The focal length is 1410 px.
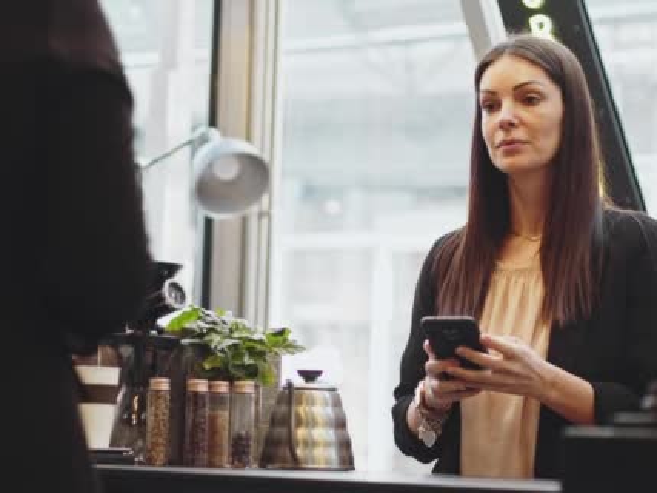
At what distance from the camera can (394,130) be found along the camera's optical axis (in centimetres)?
940

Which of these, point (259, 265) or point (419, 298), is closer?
point (419, 298)

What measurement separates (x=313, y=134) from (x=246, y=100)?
4.20 metres

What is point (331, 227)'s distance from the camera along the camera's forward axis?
9.82m

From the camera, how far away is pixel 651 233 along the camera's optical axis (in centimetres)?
266

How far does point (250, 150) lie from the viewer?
471cm

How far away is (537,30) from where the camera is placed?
427cm

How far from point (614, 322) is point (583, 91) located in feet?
1.58

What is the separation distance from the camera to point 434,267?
2.86 metres

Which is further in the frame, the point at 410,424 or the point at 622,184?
the point at 622,184

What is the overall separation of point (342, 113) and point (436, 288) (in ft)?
21.8

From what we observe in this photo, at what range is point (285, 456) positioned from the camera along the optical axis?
2765mm

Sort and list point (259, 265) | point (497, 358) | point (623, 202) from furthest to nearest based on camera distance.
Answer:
point (259, 265), point (623, 202), point (497, 358)

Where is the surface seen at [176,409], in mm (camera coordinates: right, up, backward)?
(-311, -331, -2879)

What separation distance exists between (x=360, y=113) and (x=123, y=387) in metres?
6.57

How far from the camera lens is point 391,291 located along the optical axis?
8816 millimetres

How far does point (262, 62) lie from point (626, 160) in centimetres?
169

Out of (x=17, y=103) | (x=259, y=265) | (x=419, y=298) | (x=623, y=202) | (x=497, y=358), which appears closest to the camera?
(x=17, y=103)

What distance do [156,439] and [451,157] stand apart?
6.62 m

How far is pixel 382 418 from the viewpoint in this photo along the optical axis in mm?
8628

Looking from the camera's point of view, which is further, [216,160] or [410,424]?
[216,160]

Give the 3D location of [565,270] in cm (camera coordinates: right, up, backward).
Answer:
(44, -4, -264)

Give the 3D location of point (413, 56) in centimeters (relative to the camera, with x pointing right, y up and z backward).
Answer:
(53, 118, -879)
